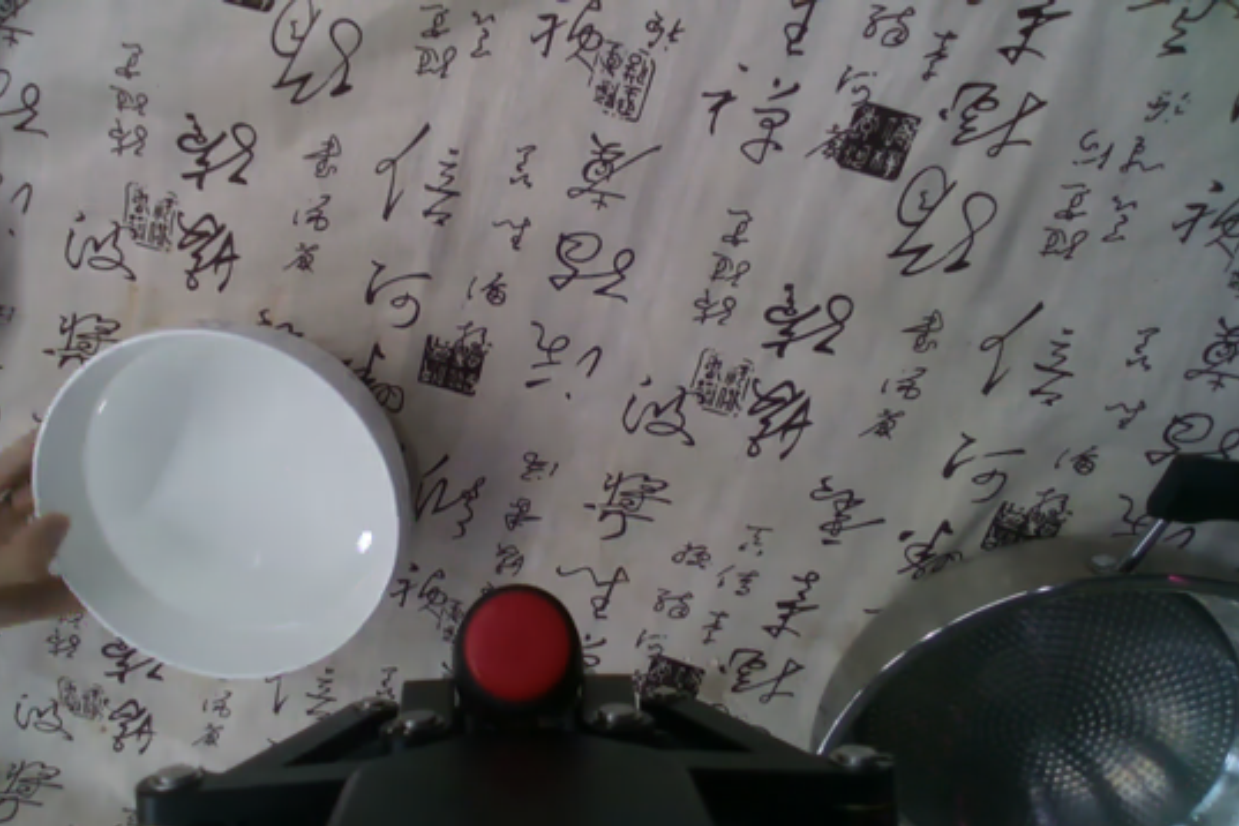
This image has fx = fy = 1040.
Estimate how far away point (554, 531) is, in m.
0.567
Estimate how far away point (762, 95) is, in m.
0.483
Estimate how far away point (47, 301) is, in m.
0.562
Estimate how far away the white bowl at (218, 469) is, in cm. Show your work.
Real size ~ 18.5 cm
Opposite edges: (38, 504), (404, 504)
Apparent size = 404 - 38 = 366 px
Distance = focal length * real size / apparent size = 1040 * 18.5 / 366 = 52.6 cm
